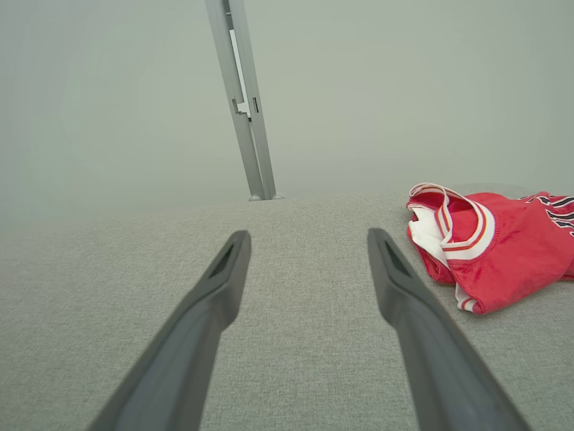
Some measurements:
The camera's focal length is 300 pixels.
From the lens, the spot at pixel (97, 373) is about 10.3 inches away.
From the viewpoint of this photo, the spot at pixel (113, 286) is 14.0 inches away.
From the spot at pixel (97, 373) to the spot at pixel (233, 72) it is 25.5 inches.
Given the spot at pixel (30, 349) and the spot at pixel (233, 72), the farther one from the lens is the spot at pixel (233, 72).
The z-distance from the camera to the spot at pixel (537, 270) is 10.1 inches.
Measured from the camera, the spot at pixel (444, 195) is 14.1 inches away.
